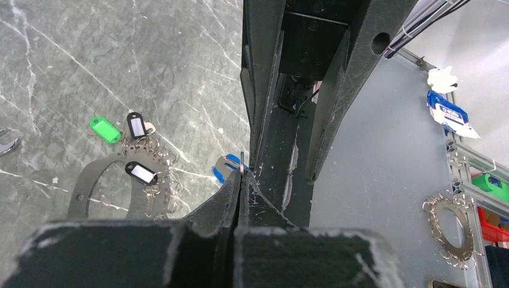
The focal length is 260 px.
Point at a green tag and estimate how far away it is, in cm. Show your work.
Position in the image: (101, 126)
Edges: (92, 118), (118, 141)
Span in the image = sqrt((118 - 92)^2 + (141 - 118)^2) = 35 px
Actual span ≈ 5.0 cm
Depth = focal length * actual span / span in the image = 260 * 5.0 / 35 = 37.1 cm
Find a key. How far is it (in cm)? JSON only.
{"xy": [152, 190], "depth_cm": 37.2}
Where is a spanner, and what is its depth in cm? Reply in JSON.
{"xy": [13, 144], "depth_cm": 32.7}
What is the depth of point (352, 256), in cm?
3.2
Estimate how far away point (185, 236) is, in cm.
3.8
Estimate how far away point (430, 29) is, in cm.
85.1
